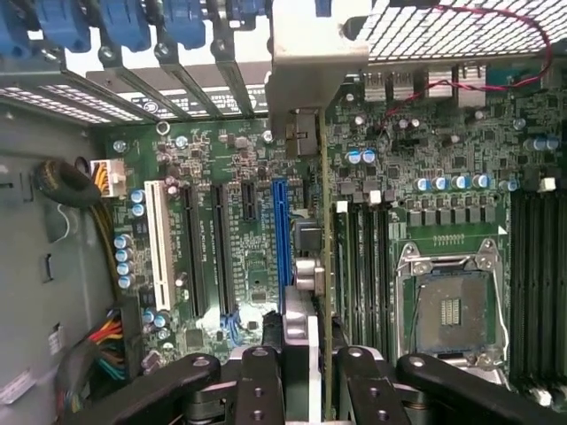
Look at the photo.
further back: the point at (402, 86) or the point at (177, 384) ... the point at (402, 86)
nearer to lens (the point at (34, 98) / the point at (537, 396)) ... the point at (34, 98)
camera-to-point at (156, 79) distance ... 14.6 centimeters
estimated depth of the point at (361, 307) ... 24.4 centimeters
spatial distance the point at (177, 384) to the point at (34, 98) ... 14.4 centimeters
